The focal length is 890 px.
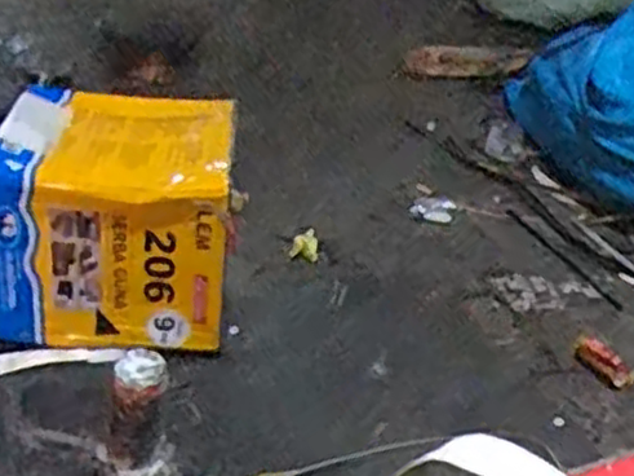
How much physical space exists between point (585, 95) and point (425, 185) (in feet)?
0.90

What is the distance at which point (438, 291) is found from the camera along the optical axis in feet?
3.87

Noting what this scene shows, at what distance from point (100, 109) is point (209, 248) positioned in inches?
8.37

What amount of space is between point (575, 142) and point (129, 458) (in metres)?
0.85

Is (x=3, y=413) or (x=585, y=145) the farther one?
(x=585, y=145)

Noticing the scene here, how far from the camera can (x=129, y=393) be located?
78.4 cm

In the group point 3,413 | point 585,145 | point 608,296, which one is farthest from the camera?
point 585,145

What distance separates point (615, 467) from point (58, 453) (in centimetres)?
63.8

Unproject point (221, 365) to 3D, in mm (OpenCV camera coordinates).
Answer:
(-111, 147, 1031)

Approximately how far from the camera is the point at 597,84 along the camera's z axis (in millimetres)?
1334

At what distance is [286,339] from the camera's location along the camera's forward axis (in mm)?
1093

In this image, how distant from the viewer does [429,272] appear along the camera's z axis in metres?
1.19

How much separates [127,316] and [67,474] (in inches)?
7.41

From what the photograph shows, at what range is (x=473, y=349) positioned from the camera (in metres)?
1.14

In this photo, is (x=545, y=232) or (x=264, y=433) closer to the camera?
(x=264, y=433)

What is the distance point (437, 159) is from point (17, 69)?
76.7 centimetres

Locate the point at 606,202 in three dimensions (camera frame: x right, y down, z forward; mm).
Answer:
(422, -52, 1313)

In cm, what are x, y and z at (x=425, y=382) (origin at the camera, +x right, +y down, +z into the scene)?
(13.6, 18.1, 112.5)

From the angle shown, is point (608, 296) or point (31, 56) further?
point (31, 56)

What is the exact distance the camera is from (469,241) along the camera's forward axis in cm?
128.7

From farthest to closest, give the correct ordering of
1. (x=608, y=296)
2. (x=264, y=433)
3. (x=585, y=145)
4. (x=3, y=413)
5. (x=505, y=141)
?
(x=505, y=141) > (x=585, y=145) > (x=608, y=296) > (x=264, y=433) > (x=3, y=413)

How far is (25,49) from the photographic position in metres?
1.51

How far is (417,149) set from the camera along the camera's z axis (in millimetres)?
1602
